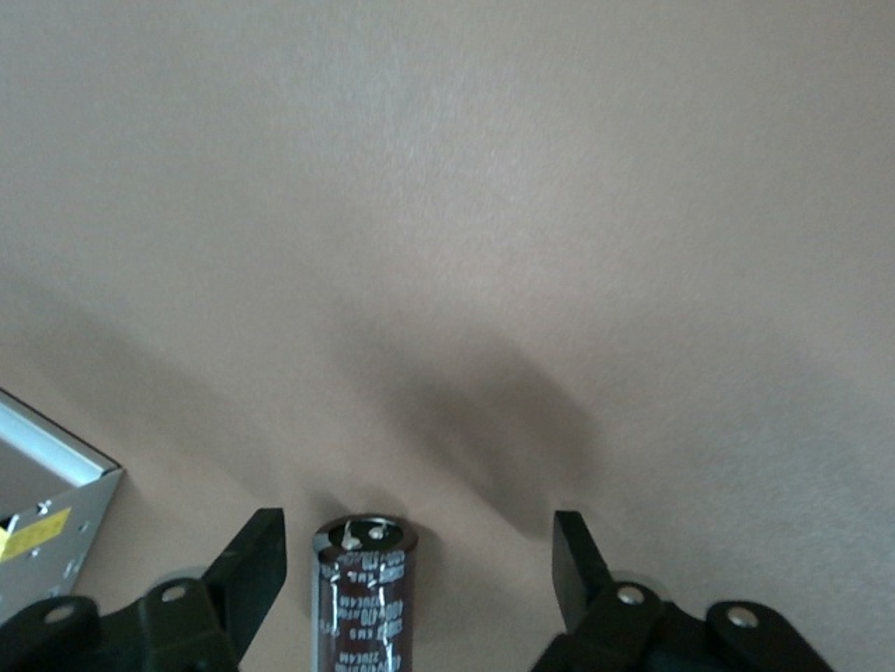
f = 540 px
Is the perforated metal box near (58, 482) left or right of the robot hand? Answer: Left, that's it.
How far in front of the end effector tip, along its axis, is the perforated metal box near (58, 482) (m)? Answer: Estimated 0.005 metres.
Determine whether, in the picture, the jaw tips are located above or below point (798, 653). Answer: The jaw tips appear above point (798, 653) in the picture.
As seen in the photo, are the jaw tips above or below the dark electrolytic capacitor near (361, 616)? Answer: In the photo, the jaw tips are above the dark electrolytic capacitor near (361, 616).
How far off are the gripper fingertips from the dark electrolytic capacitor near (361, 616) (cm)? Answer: My estimate: 2.7 centimetres.
